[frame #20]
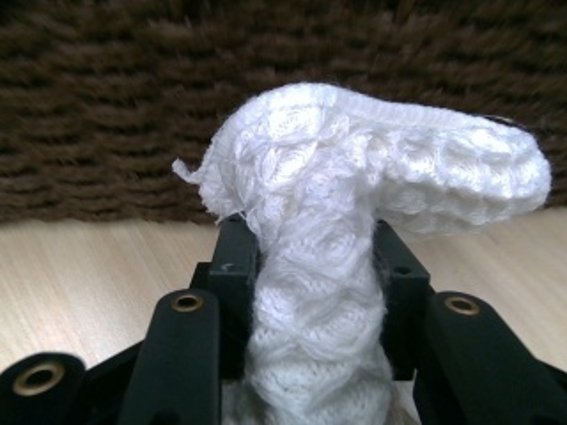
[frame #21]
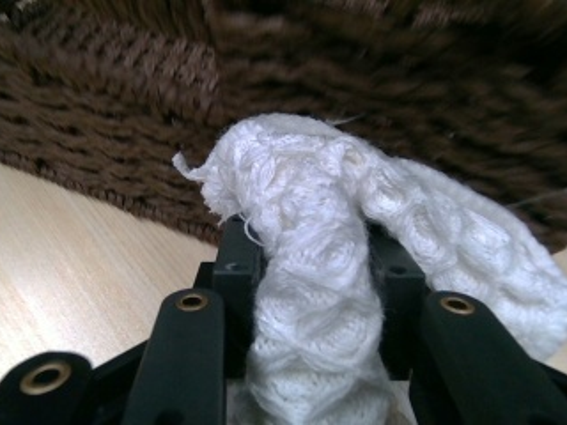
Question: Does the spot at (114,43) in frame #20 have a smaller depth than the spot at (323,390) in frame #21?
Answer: no

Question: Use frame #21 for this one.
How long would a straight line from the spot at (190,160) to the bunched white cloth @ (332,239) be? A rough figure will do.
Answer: 5 cm

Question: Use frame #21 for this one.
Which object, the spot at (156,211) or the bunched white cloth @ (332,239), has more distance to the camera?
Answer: the spot at (156,211)

